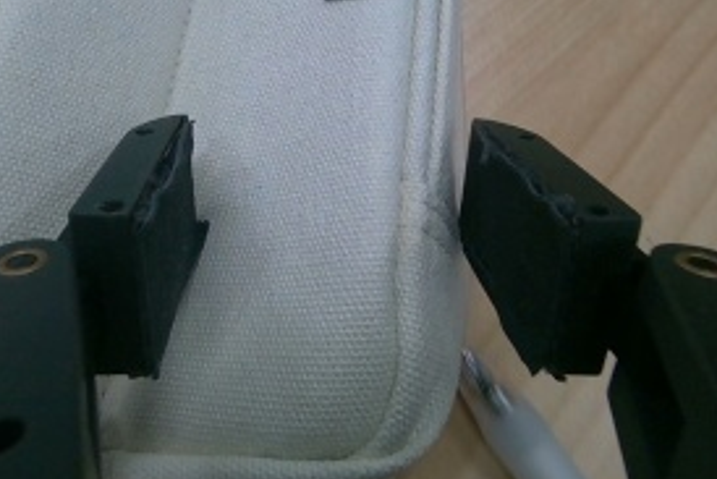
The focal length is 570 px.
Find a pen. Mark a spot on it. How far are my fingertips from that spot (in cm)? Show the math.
Where the fingertips would meet: pixel (343, 183), depth ≈ 11.2 cm
Pen: pixel (524, 441), depth ≈ 10.7 cm
Ahead = object depth - fingertip depth = 10.7 - 11.2 = -0.5 cm
Right of the fingertips ≈ 3.4 cm
Down from the fingertips ≈ 4.9 cm
Straight-line distance = sqrt(ahead^2 + right^2 + down^2) = sqrt((-0.5)^2 + 3.4^2 + 4.9^2) = 6.0 cm
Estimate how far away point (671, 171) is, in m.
0.14
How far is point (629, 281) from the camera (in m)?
0.07
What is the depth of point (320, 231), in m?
0.10
